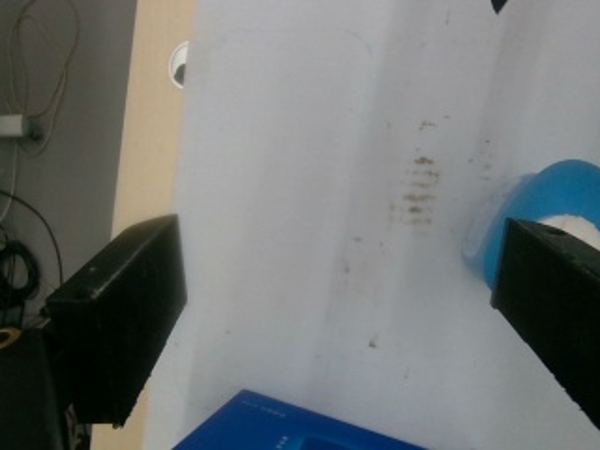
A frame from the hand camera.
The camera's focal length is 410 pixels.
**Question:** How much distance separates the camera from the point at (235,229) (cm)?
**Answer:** 43.3cm.

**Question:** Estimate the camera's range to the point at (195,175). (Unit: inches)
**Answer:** 17.5in.

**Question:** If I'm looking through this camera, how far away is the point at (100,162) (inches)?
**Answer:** 52.0in.

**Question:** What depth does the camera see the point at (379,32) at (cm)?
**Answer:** 38.2cm.

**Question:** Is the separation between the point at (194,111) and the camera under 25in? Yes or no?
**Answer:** Yes.

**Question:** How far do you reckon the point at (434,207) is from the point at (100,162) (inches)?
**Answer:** 48.7in.

